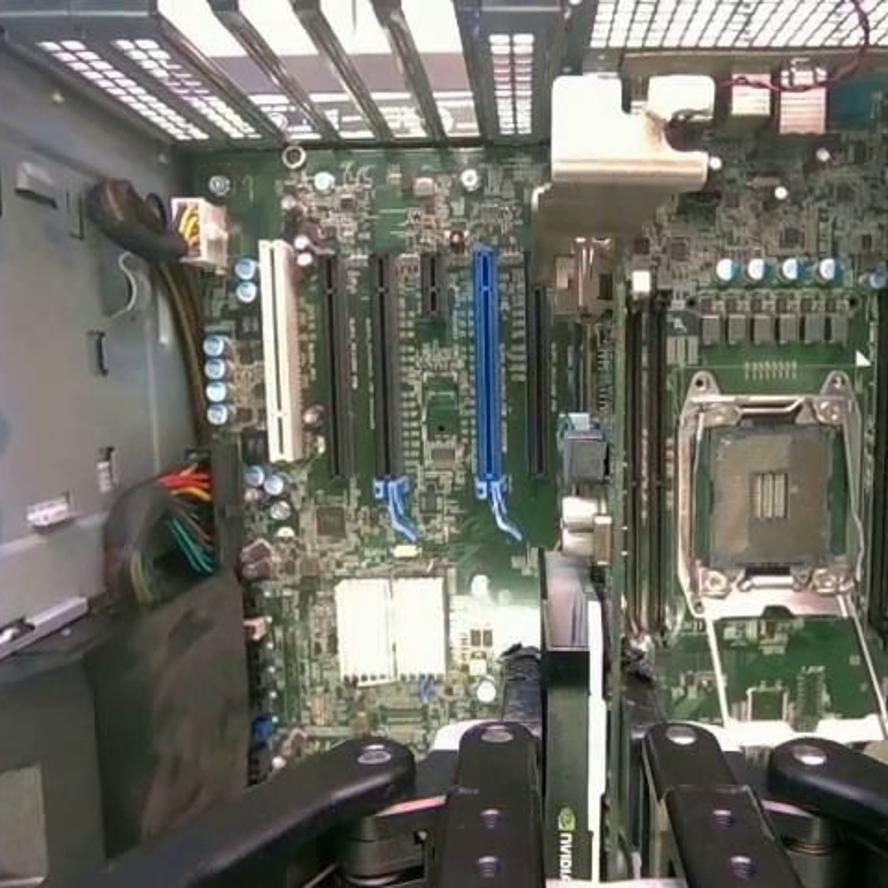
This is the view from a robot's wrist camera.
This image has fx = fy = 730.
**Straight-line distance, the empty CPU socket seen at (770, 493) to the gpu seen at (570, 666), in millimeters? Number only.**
197

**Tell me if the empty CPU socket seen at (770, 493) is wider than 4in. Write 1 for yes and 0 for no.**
0

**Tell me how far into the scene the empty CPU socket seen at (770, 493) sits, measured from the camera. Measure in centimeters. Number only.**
30.1

